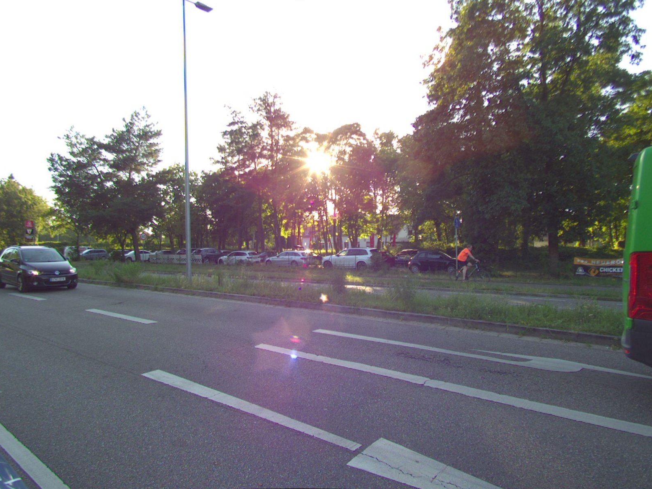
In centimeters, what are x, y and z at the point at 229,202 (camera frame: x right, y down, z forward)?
(-1264, -535, 5228)

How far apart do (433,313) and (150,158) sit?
127 ft

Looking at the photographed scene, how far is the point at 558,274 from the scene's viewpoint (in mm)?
22933

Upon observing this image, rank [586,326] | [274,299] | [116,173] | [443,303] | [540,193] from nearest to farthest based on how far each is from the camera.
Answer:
[586,326] < [443,303] < [274,299] < [540,193] < [116,173]

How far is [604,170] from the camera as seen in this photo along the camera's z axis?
20.7 metres

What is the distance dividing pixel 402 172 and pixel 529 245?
14122mm

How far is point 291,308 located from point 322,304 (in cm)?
82

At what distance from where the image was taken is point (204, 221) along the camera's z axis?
192ft

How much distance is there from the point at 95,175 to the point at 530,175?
130 ft

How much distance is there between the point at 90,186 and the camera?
39.2 m

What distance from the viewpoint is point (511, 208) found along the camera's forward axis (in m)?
19.2

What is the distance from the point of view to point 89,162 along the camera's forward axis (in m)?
38.7

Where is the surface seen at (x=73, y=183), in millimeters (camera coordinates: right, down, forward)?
(-22497, -5211, 34876)

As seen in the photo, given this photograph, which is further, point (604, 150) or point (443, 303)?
point (604, 150)

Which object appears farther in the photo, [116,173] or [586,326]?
[116,173]

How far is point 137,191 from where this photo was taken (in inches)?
1504

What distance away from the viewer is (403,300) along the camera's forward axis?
8.71 meters

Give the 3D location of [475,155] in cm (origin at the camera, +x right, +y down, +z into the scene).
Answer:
(755, -442, 2114)

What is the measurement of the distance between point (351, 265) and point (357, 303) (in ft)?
71.7

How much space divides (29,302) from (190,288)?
438 centimetres

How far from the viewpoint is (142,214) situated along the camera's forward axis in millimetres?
36331

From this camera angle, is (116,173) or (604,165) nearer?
(604,165)

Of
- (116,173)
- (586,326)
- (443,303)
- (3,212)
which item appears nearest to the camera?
(586,326)
